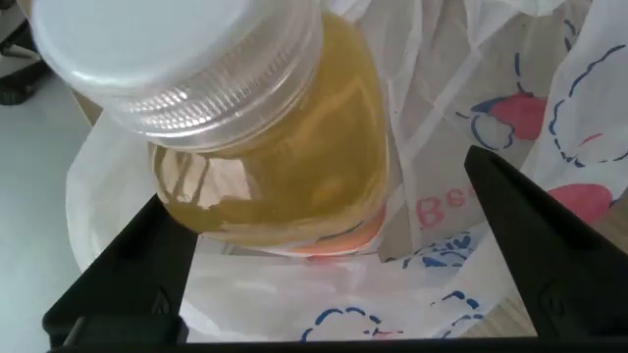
Operator: Which of the point at [129, 159] and the point at [24, 116] is at the front, depth-wise?
Robot: The point at [129, 159]
Operator: Find the distance between the point at [559, 28] and the point at [391, 78].
Robot: Approx. 100 mm
Operator: distance the point at [124, 171] and the point at [129, 159]
Robot: Approx. 8 mm
Operator: From where this photo was taken, how far away is the point at [25, 109]?
Robot: Approx. 1382 mm
Operator: How far away from the viewer does the point at [559, 28] sit?
Robot: Approx. 190 mm
